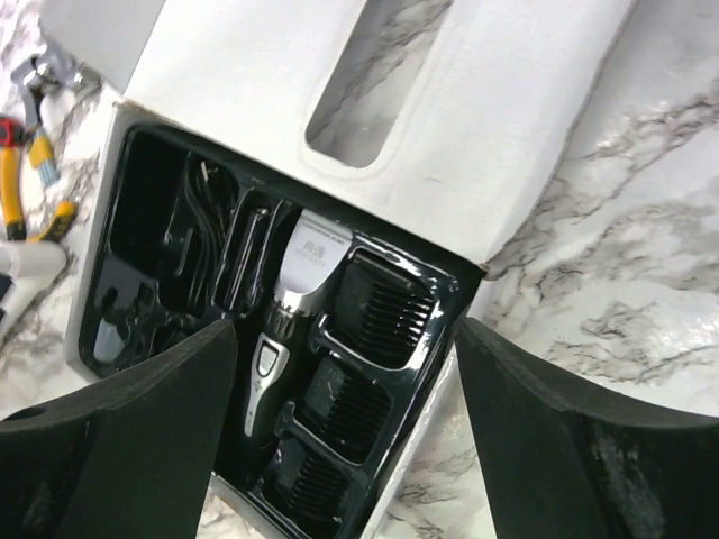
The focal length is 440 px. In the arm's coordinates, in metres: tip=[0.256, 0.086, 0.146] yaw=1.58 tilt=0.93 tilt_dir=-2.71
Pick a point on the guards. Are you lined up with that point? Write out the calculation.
Guards: pixel (376, 305)
Where the gripper would land if lowered vertically: (424, 304)
Gap right in the picture ≈ -0.027 m
Gap up in the picture ≈ -0.002 m
Picture right, in the arm's axes = (cos(yaw), sin(yaw)) = (cos(1.58), sin(1.58)) = (-0.009, 1.000)
Picture up, in the arm's axes = (-sin(yaw), cos(yaw)) = (-1.000, -0.009)
Move = gap right × picture right + gap up × picture up = -0.027 × (-0.009, 1.000) + (-0.002) × (-1.000, -0.009) = (0.002, -0.027) m
New position = tip + move = (0.256, 0.086) + (0.002, -0.027) = (0.258, 0.059) m
Distance to move = √(0.002² + (-0.027)²) = 0.027 m
Lined up (within 0.02 m)? 0.027 ≥ 0.02, so no
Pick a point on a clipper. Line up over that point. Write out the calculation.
Clipper: pixel (294, 294)
Where the gripper would land if lowered vertically: (424, 304)
Gap right in the picture ≈ -0.080 m
Gap up in the picture ≈ 0.002 m
Picture right, in the arm's axes = (cos(yaw), sin(yaw)) = (cos(1.58), sin(1.58)) = (-0.009, 1.000)
Picture up, in the arm's axes = (-sin(yaw), cos(yaw)) = (-1.000, -0.009)
Move = gap right × picture right + gap up × picture up = -0.080 × (-0.009, 1.000) + 0.002 × (-1.000, -0.009) = (-0.001, -0.080) m
New position = tip + move = (0.256, 0.086) + (-0.001, -0.080) = (0.255, 0.006) m
Distance to move = √((-0.001)² + (-0.080)²) = 0.080 m
Already lined up (within 0.02 m)? 0.080 ≥ 0.02, so no
